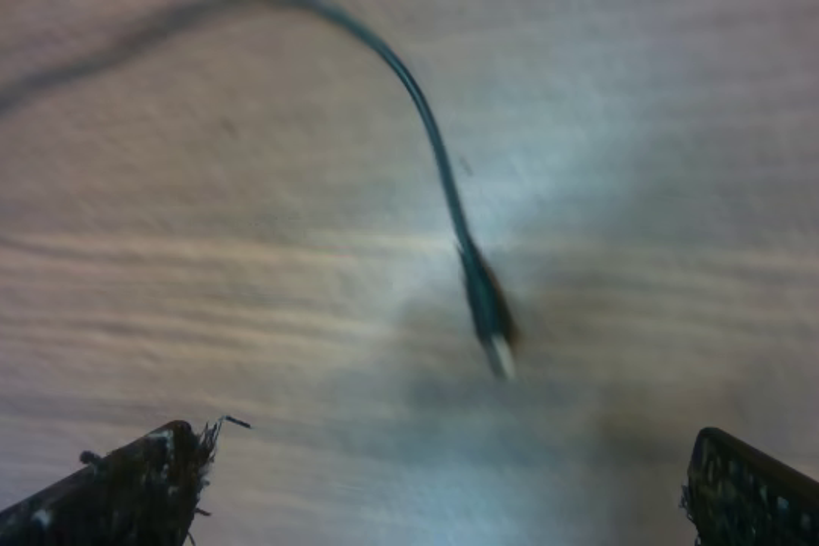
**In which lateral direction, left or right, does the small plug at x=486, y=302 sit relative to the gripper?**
right

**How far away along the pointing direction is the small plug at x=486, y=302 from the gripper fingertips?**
Still 9.3 cm.

